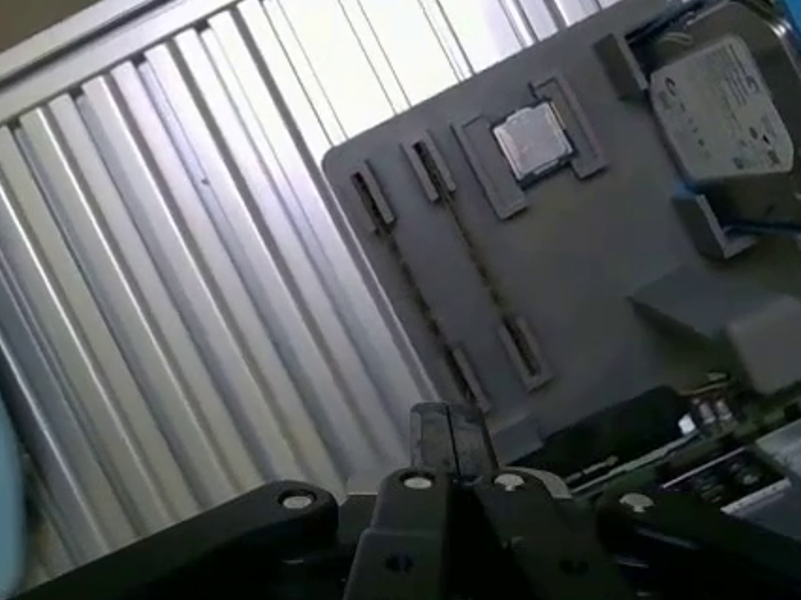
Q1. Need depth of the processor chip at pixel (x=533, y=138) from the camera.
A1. 38.9 cm

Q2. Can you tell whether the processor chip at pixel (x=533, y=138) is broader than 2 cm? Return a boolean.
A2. True

